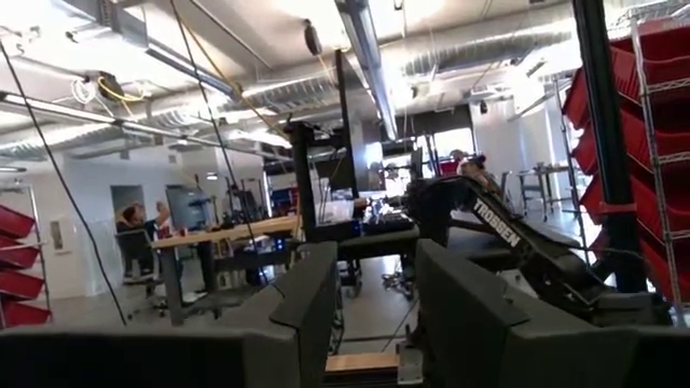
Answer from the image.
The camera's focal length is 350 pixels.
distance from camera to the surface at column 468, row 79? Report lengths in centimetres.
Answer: 525.1 cm
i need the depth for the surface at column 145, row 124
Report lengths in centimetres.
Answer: 481.9 cm
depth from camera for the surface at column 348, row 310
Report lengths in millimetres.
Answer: 3379 mm
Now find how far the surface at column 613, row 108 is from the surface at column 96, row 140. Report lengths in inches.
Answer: 238.5 in
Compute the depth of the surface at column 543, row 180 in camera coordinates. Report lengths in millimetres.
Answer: 5088 mm
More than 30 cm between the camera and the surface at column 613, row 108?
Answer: yes
